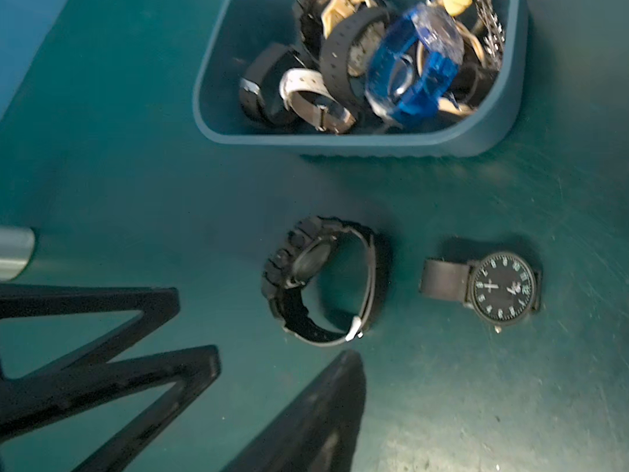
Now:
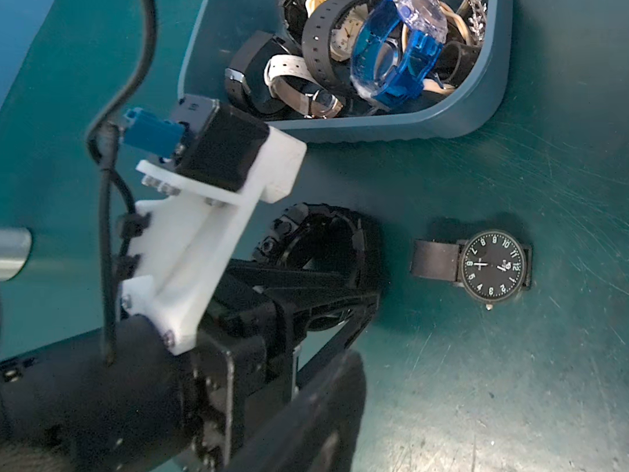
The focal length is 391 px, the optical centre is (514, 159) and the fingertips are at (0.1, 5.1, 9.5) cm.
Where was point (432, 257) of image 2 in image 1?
[441, 276]
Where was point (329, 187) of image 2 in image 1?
[341, 201]
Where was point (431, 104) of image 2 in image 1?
[446, 125]
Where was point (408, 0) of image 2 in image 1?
[427, 21]
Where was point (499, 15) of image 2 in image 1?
[517, 42]
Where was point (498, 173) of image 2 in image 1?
[509, 195]
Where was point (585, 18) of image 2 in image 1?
[599, 42]
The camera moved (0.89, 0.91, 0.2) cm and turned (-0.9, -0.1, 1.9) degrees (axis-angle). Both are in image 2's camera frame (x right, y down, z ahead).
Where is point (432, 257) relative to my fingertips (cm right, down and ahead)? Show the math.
In image 1: (441, 276)
Lens distortion: small, but non-square pixels can throw off triangulation
Estimated depth ≈ 24.4 cm
Right of the camera ≈ -5.1 cm
Down from the camera ≈ 5.7 cm
Offset = (right, down, depth) - fingertips = (-5.1, 5.7, 24.4) - (0.1, 5.1, 9.5) = (-5.2, 0.6, 14.9) cm
Between the fingers? no
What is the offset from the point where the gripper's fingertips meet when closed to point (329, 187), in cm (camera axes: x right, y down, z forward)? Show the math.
In image 1: (341, 201)
Lens distortion: small, but non-square pixels can throw off triangulation
Estimated depth ≈ 30.4 cm
Right of the camera ≈ -14.4 cm
Down from the camera ≈ 2.0 cm
Offset = (right, down, depth) - fingertips = (-14.4, 2.0, 30.4) - (0.1, 5.1, 9.5) = (-14.5, -3.1, 20.9) cm
Between the fingers? no
